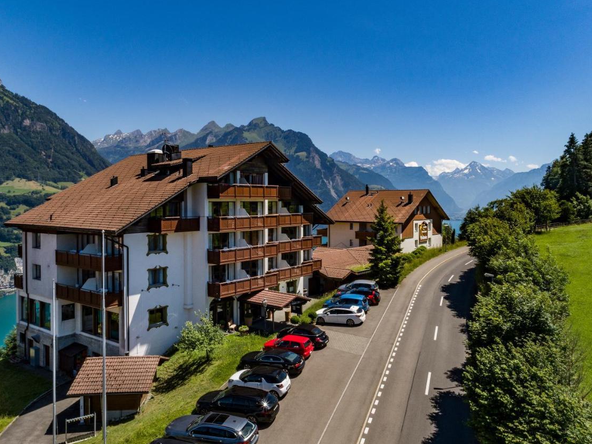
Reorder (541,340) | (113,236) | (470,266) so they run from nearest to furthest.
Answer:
(541,340)
(113,236)
(470,266)

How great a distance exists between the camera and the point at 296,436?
20.2m

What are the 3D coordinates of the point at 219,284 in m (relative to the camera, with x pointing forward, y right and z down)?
(34.68, -6.98, 5.69)

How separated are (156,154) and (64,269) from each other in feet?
46.8

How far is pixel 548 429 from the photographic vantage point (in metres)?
13.6

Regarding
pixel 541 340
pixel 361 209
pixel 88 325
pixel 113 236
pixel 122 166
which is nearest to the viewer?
pixel 541 340

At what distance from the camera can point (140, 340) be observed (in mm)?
31906

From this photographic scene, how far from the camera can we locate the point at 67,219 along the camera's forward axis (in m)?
34.0

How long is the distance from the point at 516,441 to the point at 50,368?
39.0 metres

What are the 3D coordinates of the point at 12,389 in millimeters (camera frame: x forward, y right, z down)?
(33577, -24988, 14744)

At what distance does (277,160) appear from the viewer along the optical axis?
41286mm

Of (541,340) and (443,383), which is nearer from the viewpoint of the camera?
(541,340)

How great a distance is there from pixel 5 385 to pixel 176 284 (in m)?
18.0

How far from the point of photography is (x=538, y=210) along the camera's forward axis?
6328 centimetres

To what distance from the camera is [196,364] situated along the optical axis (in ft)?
99.7

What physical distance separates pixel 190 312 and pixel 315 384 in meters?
15.2

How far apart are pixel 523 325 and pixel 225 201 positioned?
86.2 feet

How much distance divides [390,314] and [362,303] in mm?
3089

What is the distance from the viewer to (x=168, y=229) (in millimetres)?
32481

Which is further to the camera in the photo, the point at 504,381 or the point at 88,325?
the point at 88,325

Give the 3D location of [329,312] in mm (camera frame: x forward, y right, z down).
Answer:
(37122, 3208, 8811)

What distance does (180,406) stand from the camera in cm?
2387

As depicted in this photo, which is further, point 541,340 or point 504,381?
point 541,340
